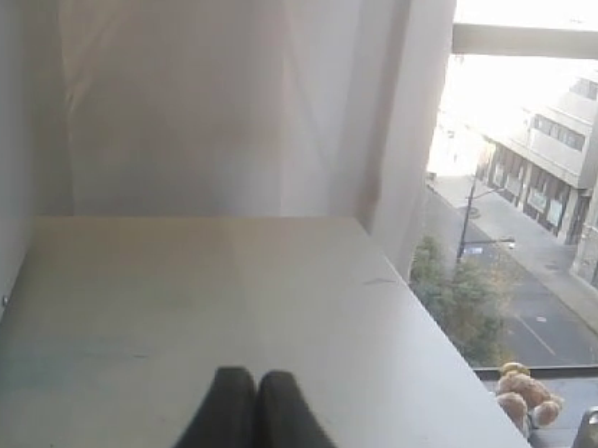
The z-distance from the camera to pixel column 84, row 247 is 27 inches.
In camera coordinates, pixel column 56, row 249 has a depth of 27 inches.
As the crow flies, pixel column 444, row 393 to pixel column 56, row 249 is 15 inches.
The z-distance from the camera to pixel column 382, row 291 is 26 inches.
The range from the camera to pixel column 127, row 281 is 25 inches.
